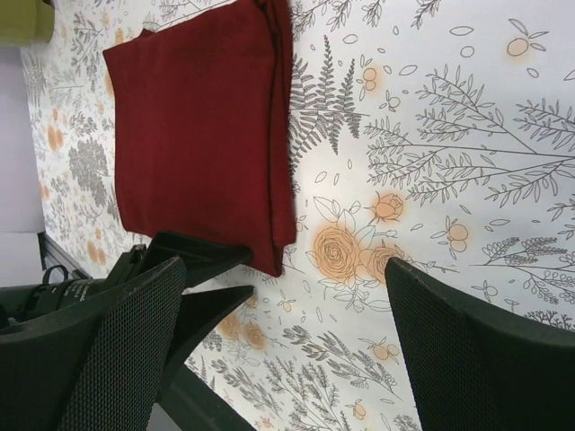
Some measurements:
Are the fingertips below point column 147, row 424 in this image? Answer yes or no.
No.
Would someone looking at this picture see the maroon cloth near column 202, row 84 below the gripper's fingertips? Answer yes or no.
No.
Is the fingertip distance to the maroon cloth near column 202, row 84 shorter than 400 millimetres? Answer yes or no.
Yes.
